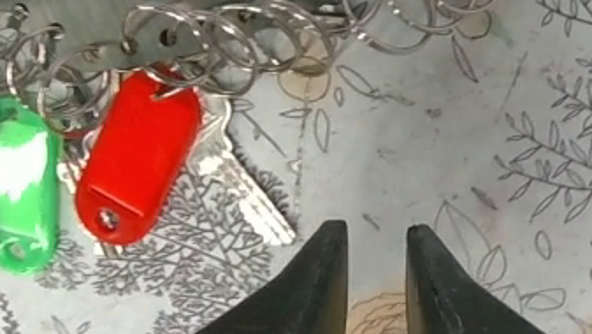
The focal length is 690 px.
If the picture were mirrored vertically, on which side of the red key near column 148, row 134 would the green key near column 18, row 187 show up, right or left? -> left
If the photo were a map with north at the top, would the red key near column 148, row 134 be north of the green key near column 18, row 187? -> yes
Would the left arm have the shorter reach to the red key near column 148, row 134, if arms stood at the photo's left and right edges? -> yes
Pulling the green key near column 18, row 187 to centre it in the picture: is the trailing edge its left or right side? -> left
